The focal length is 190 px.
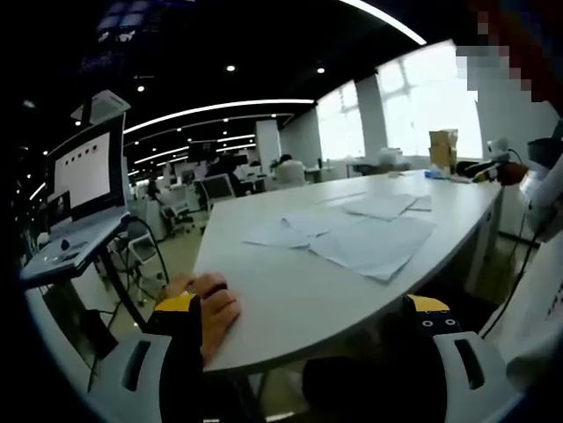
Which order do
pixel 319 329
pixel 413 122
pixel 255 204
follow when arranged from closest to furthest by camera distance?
1. pixel 319 329
2. pixel 255 204
3. pixel 413 122

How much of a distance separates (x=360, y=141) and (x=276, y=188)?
2058 millimetres

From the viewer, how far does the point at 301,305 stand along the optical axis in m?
0.221

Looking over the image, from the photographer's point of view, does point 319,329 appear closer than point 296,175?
Yes

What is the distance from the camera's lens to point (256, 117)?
5389 mm

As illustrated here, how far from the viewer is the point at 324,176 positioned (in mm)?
3768

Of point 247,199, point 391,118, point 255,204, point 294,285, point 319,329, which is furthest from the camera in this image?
point 391,118

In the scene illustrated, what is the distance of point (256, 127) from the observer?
558.9 centimetres

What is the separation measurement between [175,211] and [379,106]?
14.001 feet

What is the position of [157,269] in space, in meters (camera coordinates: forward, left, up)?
(1.776, 1.822, -0.727)

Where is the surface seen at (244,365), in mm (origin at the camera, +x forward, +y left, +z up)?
(133, 55, -153)

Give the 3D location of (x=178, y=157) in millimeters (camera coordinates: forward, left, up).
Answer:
(5130, 4117, 1865)

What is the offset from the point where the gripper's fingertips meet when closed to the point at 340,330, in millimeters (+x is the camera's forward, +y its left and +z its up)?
(46, -48, -80)

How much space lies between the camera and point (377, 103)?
2.786 m

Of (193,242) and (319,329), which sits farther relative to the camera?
(193,242)

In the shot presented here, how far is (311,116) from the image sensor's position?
507.5 cm

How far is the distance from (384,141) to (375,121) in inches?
17.68

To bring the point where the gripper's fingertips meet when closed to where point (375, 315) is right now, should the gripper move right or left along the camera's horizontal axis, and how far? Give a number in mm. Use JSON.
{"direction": "right", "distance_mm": 95}

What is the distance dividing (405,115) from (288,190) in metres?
2.573

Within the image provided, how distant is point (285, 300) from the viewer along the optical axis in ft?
0.765

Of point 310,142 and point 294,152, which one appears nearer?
point 310,142

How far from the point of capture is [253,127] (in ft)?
19.668

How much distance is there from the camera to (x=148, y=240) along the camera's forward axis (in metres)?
1.338

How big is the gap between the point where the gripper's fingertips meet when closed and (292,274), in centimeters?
17.8

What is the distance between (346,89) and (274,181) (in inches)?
106.64

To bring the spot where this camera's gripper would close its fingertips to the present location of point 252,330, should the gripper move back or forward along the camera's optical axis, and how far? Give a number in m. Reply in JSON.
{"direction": "forward", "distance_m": 0.057}

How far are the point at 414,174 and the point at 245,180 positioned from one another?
9.280ft
